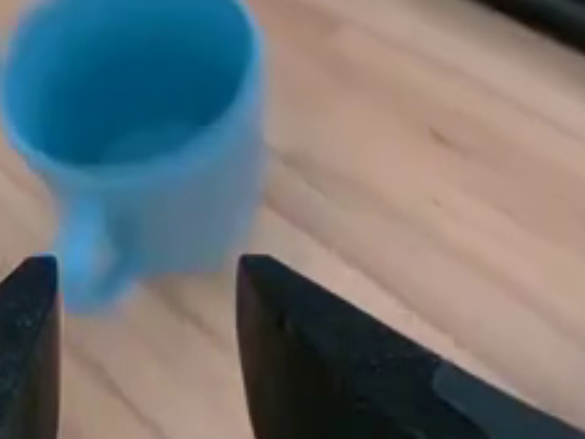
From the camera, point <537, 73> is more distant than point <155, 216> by 9.0 cm.
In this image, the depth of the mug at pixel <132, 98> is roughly 33.1 cm.
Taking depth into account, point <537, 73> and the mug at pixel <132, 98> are 16.5 cm apart.
